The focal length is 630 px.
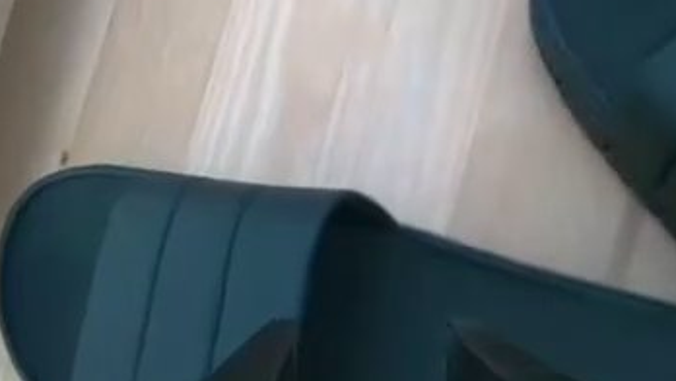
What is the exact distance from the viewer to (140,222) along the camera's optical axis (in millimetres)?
163

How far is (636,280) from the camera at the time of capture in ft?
0.590

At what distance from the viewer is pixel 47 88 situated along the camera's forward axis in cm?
23.5

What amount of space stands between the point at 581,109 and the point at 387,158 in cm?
5.8

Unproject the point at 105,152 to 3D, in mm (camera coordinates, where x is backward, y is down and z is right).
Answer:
(-224, -14, -84)

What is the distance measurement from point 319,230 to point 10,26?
0.564 ft

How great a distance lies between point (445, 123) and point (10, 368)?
17.3 cm

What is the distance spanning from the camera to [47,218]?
20.0 centimetres

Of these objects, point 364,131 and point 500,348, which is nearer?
point 500,348

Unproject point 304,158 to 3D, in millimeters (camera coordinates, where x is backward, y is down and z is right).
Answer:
(-208, -10, -11)

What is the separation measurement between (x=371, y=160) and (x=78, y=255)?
0.321ft

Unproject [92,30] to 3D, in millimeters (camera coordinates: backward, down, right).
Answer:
(-236, -60, -93)

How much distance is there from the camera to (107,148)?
8.83 inches

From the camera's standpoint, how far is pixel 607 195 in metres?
0.186

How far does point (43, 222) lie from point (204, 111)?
0.065 m

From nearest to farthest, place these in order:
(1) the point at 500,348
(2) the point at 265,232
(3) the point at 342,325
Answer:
(1) the point at 500,348 → (2) the point at 265,232 → (3) the point at 342,325

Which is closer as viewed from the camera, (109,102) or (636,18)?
(636,18)

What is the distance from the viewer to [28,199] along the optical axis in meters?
0.204

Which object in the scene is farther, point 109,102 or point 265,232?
point 109,102

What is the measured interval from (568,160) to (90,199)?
148mm

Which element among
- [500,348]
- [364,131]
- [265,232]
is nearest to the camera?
[500,348]

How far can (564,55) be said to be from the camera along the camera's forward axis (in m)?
0.183

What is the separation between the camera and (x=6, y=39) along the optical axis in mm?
243
